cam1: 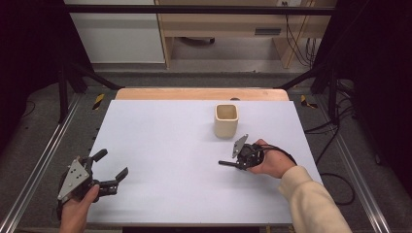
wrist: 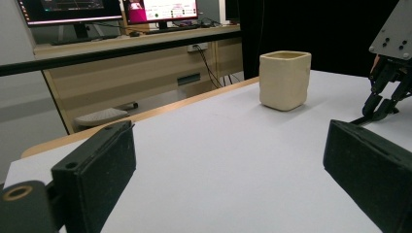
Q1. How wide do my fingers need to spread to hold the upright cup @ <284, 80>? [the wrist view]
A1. about 0.096 metres

